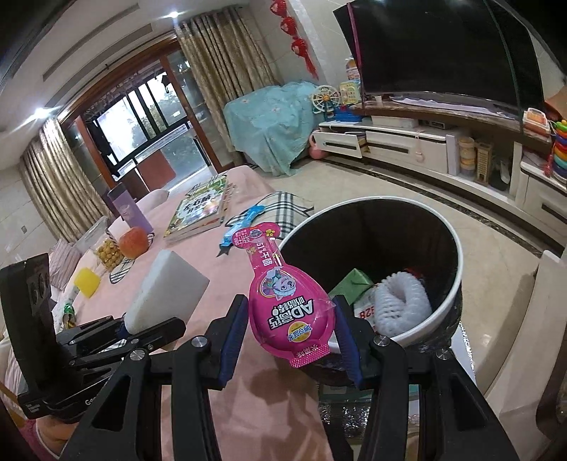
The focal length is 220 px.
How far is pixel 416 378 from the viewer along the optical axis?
0.195 feet

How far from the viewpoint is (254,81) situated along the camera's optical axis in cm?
209.0

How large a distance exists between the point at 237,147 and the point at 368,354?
8.167 ft

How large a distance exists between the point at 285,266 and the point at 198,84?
270.7 cm

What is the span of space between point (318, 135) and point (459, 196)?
45.38 inches

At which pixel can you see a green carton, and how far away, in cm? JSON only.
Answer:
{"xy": [351, 284], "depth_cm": 27.9}

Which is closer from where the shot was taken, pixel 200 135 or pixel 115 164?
pixel 200 135

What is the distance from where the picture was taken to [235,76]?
1970 millimetres

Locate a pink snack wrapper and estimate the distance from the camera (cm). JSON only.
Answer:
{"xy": [284, 301], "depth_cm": 10.9}

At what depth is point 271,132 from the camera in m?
1.609

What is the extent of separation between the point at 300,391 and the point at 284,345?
0.353ft

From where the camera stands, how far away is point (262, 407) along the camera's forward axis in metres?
0.148

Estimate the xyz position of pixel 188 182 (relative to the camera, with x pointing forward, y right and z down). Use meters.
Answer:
(3.266, -1.659, -1.018)

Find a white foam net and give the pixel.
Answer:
[400, 298]

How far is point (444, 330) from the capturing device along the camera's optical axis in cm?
12.7

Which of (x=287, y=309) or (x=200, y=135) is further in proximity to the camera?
(x=200, y=135)

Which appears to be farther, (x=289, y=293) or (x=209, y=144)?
(x=209, y=144)

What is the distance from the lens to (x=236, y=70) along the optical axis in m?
1.916

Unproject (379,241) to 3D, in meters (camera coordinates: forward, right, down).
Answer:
(0.288, 0.128, -0.003)

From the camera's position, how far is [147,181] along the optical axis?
3.255 meters

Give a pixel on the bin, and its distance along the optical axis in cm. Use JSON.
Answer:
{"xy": [457, 270], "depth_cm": 13.9}
